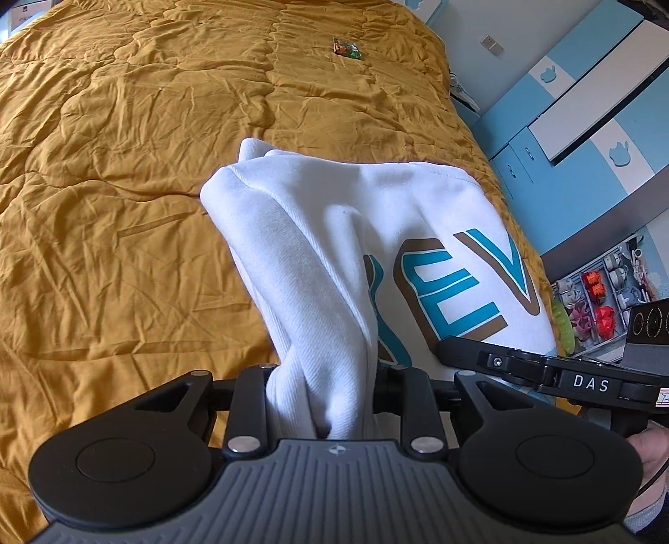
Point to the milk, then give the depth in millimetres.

not in this picture

